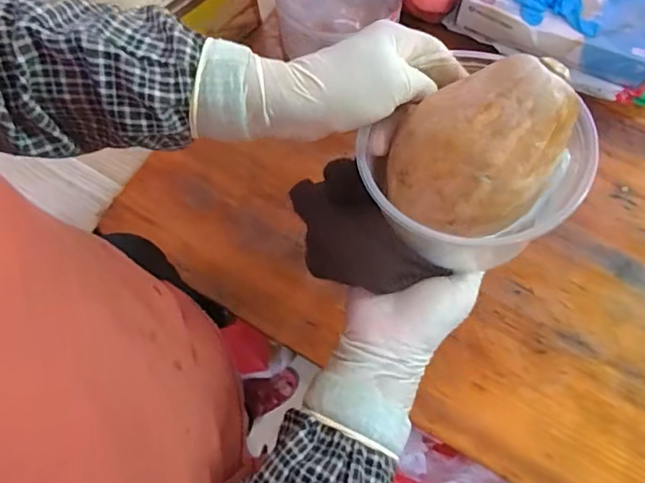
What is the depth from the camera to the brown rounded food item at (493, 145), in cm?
30.2
